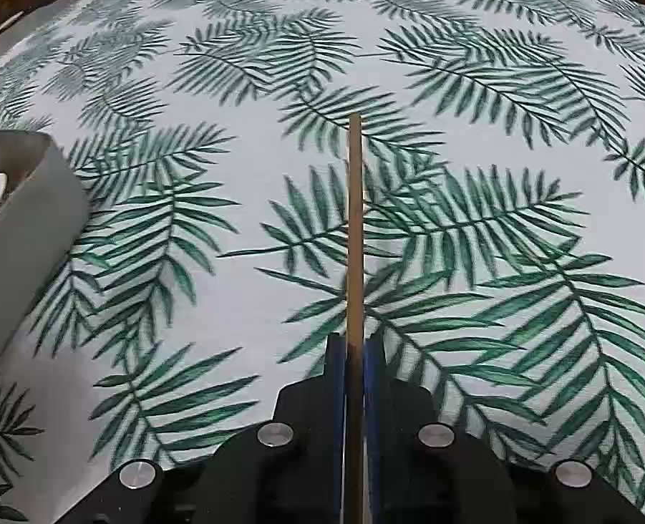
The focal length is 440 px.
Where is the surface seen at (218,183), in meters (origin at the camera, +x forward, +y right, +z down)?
(0.250, -0.061, -0.045)

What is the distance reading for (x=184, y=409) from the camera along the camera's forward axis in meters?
0.168

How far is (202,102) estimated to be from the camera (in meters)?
0.311

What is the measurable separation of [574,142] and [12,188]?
15.49 inches

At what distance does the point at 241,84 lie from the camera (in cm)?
31.4

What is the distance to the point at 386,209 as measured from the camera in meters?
0.219

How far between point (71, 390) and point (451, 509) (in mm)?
182

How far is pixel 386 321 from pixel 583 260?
0.328 feet

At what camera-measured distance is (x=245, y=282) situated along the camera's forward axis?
0.204 m

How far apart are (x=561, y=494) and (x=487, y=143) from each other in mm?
219

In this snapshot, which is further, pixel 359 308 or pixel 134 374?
pixel 134 374

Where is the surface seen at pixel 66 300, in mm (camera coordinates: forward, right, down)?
(210, -139, 22)

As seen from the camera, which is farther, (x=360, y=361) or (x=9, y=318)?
(x=9, y=318)

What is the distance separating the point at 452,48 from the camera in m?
0.319

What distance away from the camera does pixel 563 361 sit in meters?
0.157

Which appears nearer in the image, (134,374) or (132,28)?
(134,374)

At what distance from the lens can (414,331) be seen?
17.6 cm

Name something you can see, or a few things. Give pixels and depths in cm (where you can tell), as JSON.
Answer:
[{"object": "wooden chopstick", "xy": [353, 223]}, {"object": "table", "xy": [572, 116], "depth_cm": 24.9}]
